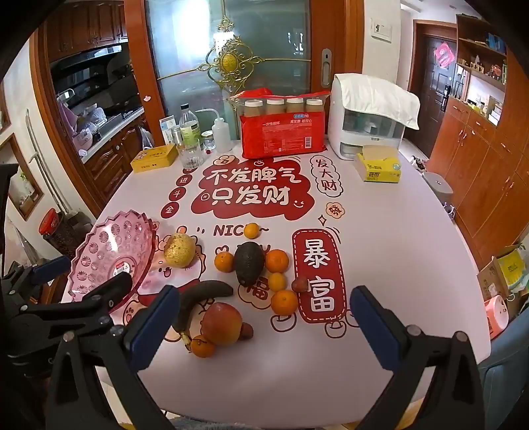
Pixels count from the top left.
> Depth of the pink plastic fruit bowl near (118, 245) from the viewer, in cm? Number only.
41.7
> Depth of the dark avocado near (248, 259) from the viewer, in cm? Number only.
34.7
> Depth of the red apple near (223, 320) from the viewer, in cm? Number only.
26.7
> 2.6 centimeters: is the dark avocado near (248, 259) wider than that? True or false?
True
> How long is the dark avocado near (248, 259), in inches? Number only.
3.1
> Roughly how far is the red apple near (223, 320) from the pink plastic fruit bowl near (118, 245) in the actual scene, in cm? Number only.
36.0
